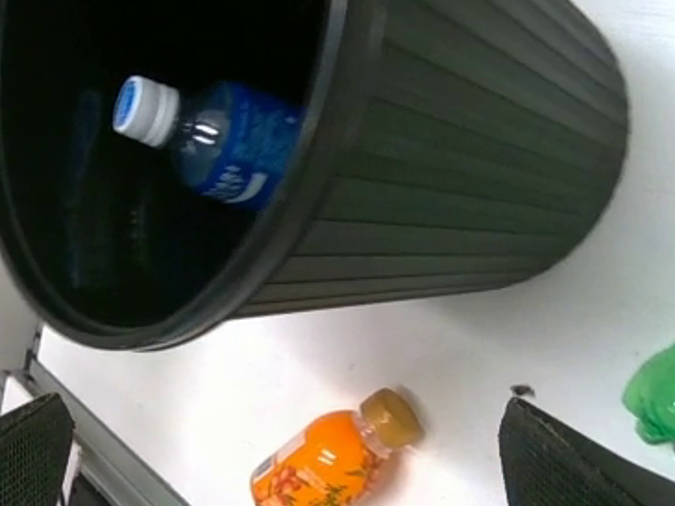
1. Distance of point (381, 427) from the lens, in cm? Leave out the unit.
46.2
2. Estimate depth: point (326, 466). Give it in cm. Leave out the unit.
46.5
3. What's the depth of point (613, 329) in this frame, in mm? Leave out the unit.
410
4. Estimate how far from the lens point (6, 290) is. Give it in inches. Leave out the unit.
35.4
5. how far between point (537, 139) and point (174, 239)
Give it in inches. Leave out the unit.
7.3
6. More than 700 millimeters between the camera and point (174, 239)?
Nope
